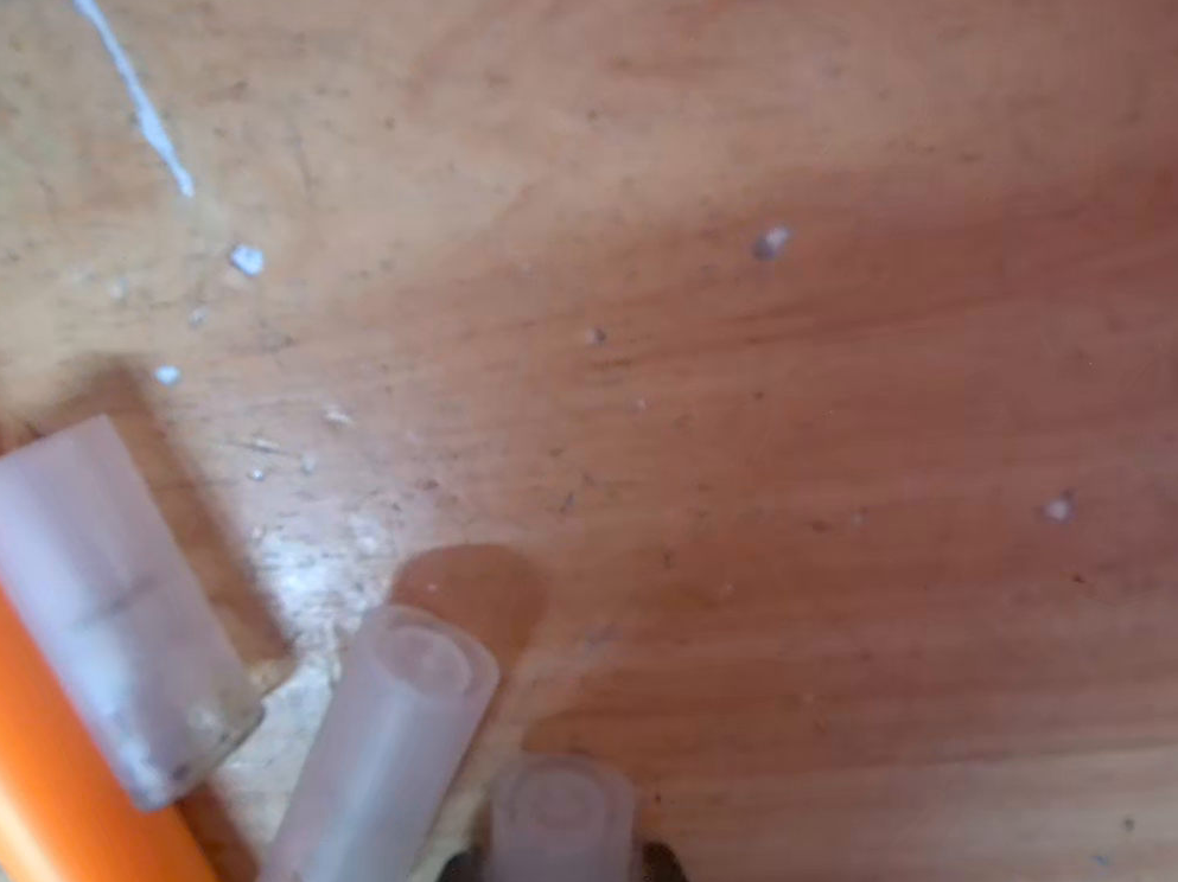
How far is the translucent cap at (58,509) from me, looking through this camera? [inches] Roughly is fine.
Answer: 3 in
